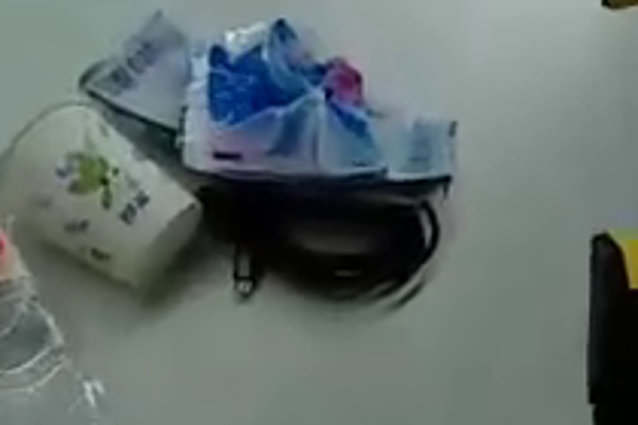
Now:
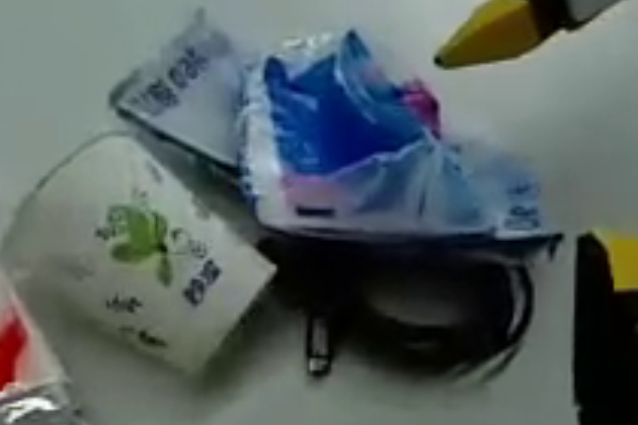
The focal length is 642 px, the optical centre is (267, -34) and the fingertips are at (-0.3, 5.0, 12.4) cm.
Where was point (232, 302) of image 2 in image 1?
[158, 221]
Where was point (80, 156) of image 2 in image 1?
[46, 118]
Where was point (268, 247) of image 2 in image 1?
[204, 192]
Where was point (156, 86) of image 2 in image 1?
[117, 72]
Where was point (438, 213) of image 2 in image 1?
[331, 157]
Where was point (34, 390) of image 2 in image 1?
[8, 285]
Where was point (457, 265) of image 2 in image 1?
[366, 206]
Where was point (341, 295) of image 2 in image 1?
[267, 232]
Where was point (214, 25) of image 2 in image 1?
[169, 23]
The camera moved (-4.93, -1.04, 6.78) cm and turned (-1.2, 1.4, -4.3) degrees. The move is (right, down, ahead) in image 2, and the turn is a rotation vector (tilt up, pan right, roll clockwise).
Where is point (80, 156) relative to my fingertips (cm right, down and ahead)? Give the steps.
Match in image 1: (46, 118)
Lens distortion: large, but it has little effect on this depth
Corrected for the turn = (46, 118) rotated by (1.2, -1.4, 4.3) degrees = (19, 88)
Disparity in y = 88 - 156 = -68 px
Pixels from centre = 88 - (-34) = 122 px
Depth = (focal length · move down - pixels from centre · move ahead) / disparity = (642 · (-1.04) - 122 · 6.78) / (-68) = (-667.68 - 827.16) / (-68) = -1494.84 / (-68) = 22.0 cm
Right of the camera ≈ -6.8 cm
Down from the camera ≈ 7.0 cm
Offset = (right, down, depth) - fingertips = (-6.8, 7.0, 22.0) - (-0.3, 5.0, 12.4) = (-6.5, 2.0, 9.6) cm
Between the fingers? no
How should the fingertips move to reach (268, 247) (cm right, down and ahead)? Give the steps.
Match in image 1: (204, 192)
Lens distortion: large, but it has little effect on this depth
Corrected for the turn = (204, 192) rotated by (1.2, -1.4, 4.3) degrees = (172, 172)
Disparity in x = 172 - 268 = -96 px
Pixels from centre = 172 - 267 = -95 px
Depth = (focal length · move right - pixels from centre · move ahead) / disparity = (642 · (-4.93) - (-95) · 6.78) / (-96) = (-3165.06 - (-644.1)) / (-96) = -2520.96 / (-96) = 26.3 cm
Right of the camera ≈ 0.1 cm
Down from the camera ≈ 12.4 cm
Offset = (right, down, depth) - fingertips = (0.1, 12.4, 26.3) - (-0.3, 5.0, 12.4) = (0.4, 7.4, 13.9) cm
Between the fingers? no
